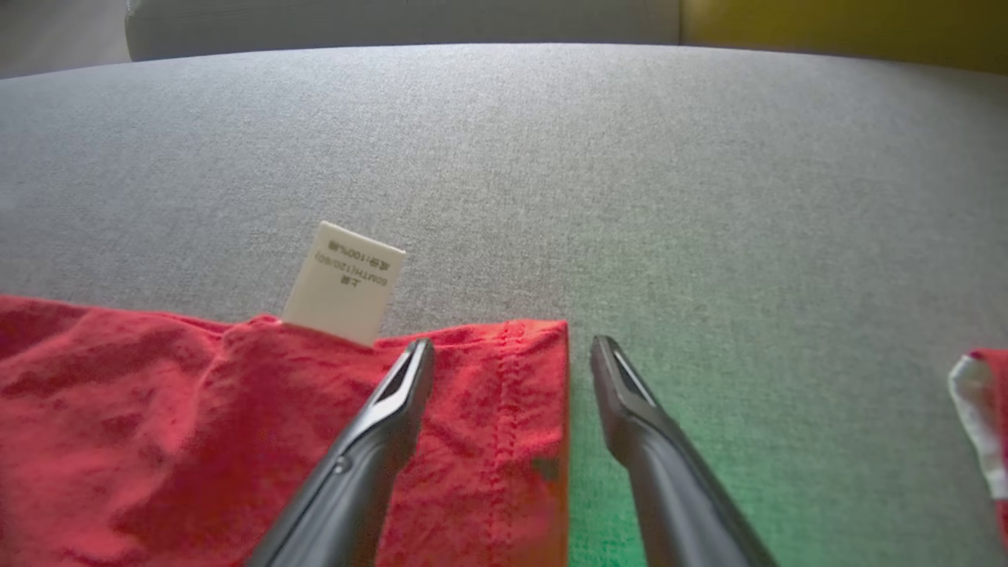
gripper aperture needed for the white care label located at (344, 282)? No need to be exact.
The real width of the white care label located at (344, 282) is roughly 29 mm.
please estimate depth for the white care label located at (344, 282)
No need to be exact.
The depth of the white care label located at (344, 282) is 121 mm.
